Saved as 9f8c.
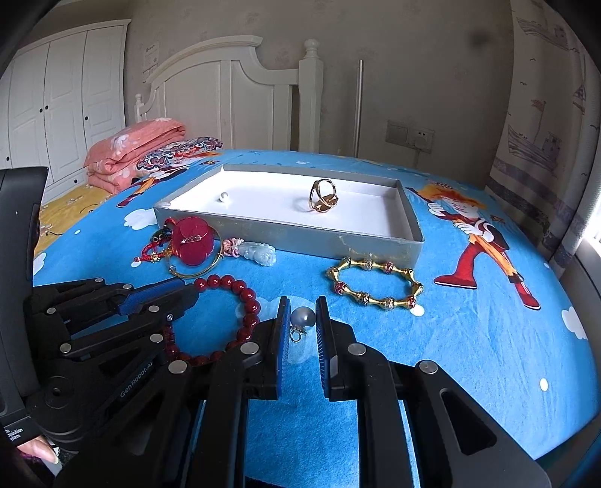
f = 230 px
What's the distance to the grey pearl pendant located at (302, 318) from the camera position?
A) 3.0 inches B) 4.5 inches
B
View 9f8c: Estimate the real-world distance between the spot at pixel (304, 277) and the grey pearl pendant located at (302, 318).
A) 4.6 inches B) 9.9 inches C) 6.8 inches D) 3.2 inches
D
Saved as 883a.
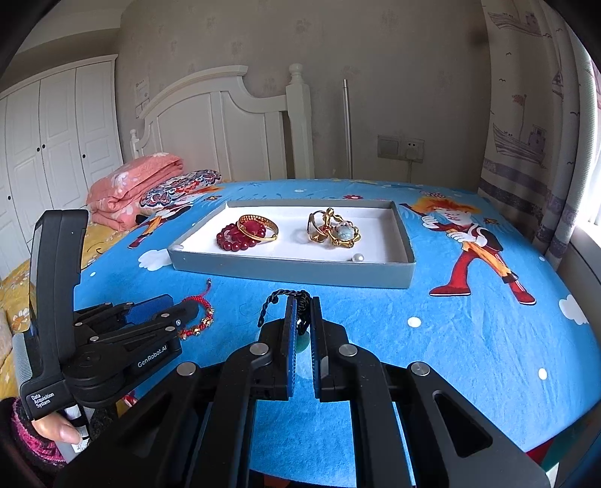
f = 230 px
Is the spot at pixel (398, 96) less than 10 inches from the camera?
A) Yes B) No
B
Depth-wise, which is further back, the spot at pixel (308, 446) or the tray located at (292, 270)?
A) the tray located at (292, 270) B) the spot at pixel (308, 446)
A
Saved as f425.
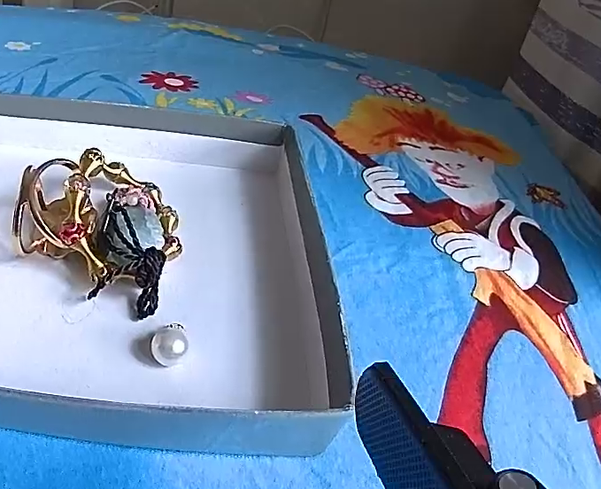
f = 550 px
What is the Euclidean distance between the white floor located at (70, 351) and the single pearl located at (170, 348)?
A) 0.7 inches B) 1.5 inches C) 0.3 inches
B
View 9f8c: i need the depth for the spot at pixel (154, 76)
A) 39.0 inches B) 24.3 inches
A
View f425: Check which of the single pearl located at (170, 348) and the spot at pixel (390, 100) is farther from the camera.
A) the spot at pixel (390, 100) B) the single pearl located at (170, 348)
A
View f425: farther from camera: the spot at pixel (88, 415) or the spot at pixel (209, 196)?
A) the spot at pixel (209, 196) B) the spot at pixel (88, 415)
A
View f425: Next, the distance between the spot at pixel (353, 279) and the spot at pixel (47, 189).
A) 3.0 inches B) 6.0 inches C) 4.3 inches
B
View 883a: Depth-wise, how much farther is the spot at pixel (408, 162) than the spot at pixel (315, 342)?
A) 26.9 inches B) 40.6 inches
A
